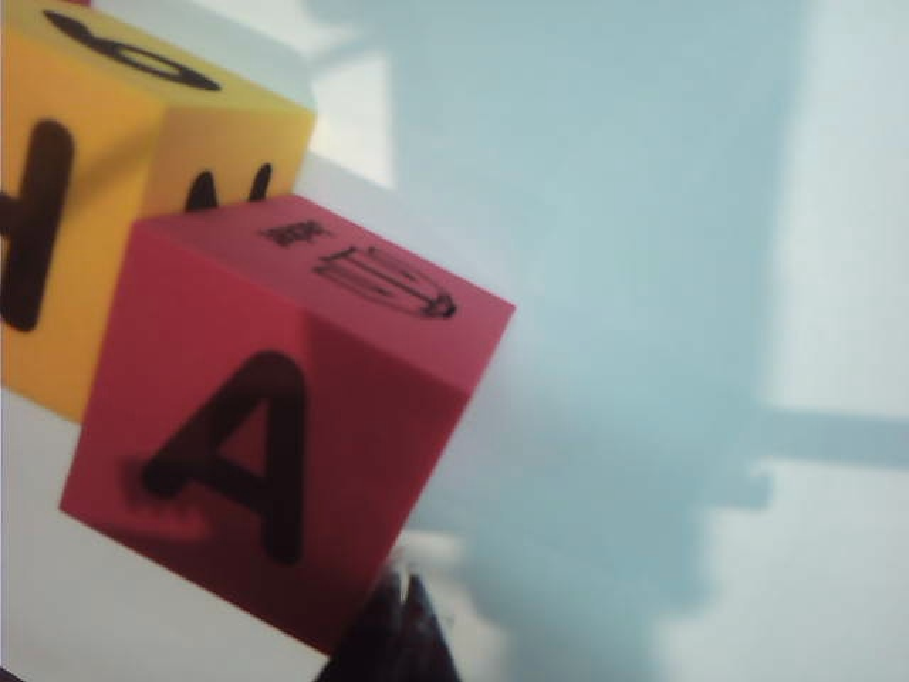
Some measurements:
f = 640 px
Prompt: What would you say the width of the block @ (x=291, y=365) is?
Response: Close to 49 millimeters.

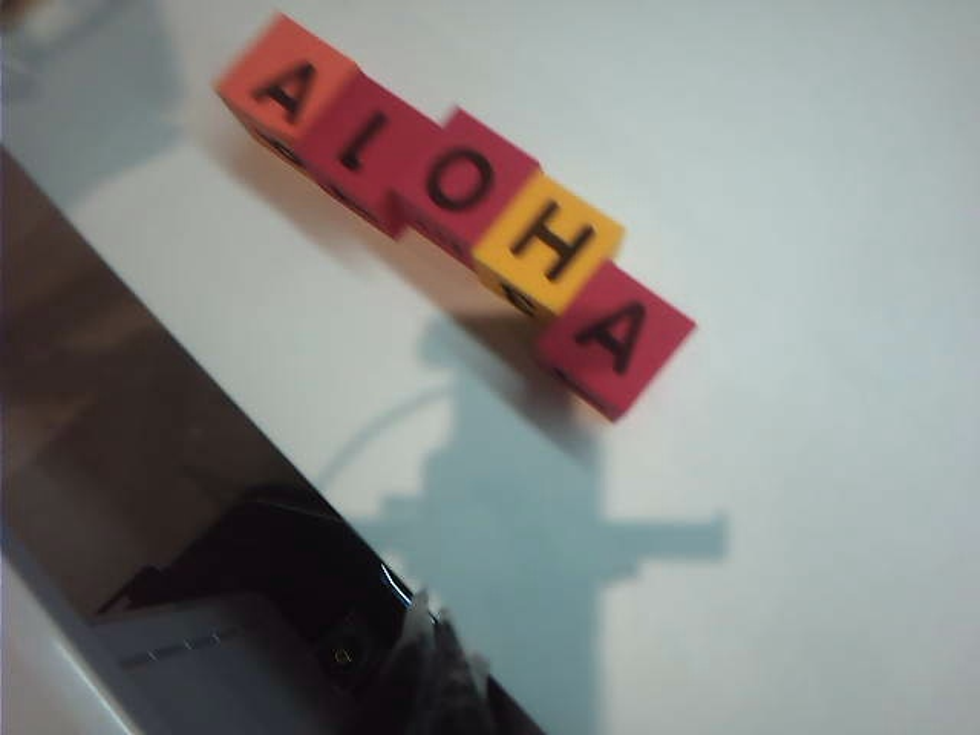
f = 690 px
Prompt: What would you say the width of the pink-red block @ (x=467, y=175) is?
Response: Close to 46 millimeters.

